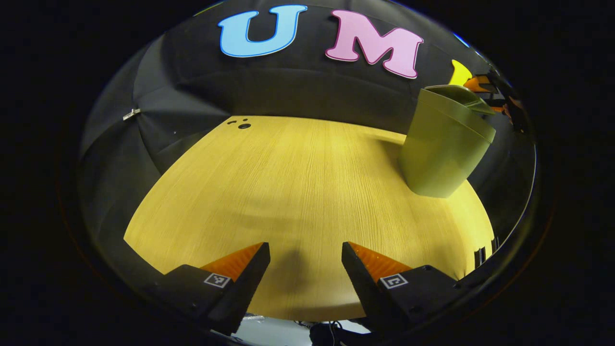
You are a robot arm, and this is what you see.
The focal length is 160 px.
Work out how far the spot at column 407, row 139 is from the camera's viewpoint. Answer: Somewhere near 40.2 centimetres.
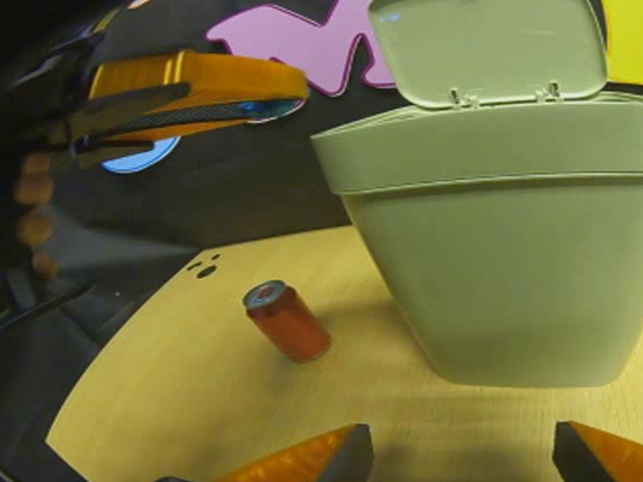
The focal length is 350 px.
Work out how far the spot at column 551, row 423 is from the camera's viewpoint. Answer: Somewhere near 19.4 centimetres.
